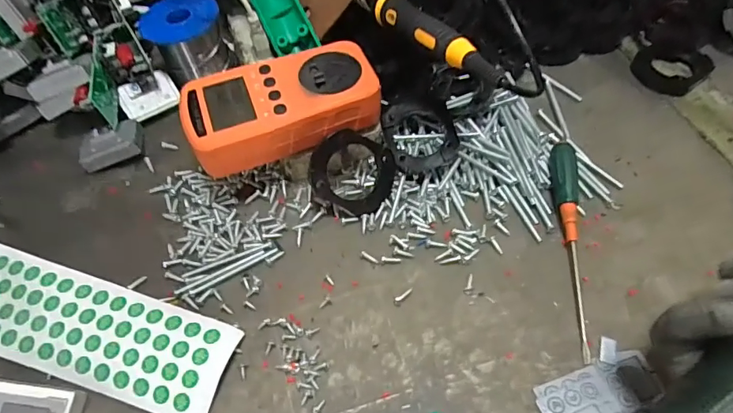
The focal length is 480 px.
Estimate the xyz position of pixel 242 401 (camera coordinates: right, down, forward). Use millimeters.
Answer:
(-70, 111, 271)

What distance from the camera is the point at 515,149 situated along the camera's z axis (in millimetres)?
351

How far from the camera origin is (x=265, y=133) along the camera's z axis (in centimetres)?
30.1

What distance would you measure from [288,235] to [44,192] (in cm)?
18.8

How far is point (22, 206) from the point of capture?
34.5 cm

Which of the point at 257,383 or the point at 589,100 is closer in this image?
the point at 257,383

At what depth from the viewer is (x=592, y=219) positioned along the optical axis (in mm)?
330

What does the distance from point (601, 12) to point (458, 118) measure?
0.162m

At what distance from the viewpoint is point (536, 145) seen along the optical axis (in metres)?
0.352

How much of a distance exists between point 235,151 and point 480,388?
7.98 inches

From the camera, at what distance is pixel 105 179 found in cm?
36.4

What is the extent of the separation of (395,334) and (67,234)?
0.768 ft

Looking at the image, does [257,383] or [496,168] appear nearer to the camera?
[257,383]

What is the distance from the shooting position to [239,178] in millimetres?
353

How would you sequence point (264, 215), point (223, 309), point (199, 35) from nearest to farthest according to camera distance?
point (223, 309)
point (264, 215)
point (199, 35)

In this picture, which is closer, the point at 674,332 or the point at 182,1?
the point at 674,332

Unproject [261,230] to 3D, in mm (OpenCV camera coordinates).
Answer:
(-72, 17, 331)

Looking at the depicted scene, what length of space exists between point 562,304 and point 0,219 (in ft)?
1.275

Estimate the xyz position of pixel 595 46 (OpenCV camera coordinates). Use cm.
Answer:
(19.5, -13.6, 41.5)

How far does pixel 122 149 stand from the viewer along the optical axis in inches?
14.16

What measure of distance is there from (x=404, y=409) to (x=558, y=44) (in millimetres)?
319

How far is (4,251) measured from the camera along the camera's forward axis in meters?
0.313

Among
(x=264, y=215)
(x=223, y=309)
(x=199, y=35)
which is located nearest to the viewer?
(x=223, y=309)
